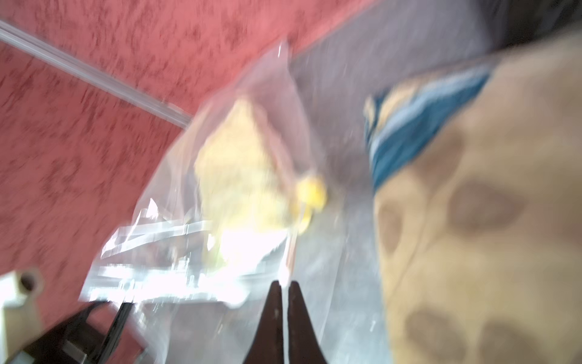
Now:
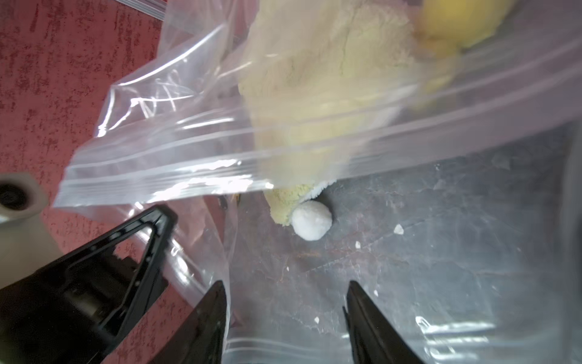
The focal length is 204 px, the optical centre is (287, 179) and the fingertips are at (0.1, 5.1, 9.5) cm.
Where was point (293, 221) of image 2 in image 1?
[227, 300]
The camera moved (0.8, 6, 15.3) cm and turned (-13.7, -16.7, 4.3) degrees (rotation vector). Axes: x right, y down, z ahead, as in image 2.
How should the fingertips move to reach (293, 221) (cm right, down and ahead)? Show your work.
Match in image 1: (227, 300)
Lens distortion: small, but non-square pixels can throw off triangulation
Depth ≈ 25.7 cm
Right of the camera ≈ 0.7 cm
Down from the camera ≈ 5.0 cm
Offset = (right, down, depth) - fingertips = (0.7, 5.0, 25.7) - (0.1, 5.1, 9.5) = (0.6, -0.1, 16.2) cm
If I closed now, would that point be between the fingertips? no
